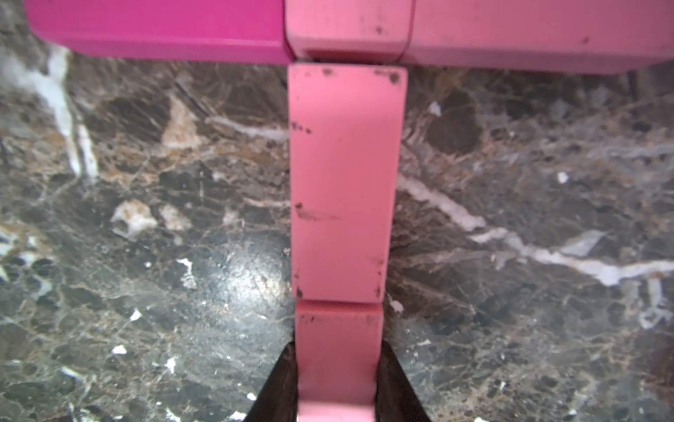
Give me the depth of the surface at <243, 147>. I need it in mm.
=> 76 mm.
Does the camera see the surface at <163, 47> at a greater distance than the surface at <321, 368>?
=> No.
Need depth of the surface at <549, 313> from the camera. I need it in mm.
=> 89 mm.
Which of these two is further from the camera: the surface at <422, 186>, the surface at <175, 333>?
=> The surface at <175, 333>.
Camera-to-surface at <521, 164> range? I need it in mm.
=> 75 mm.
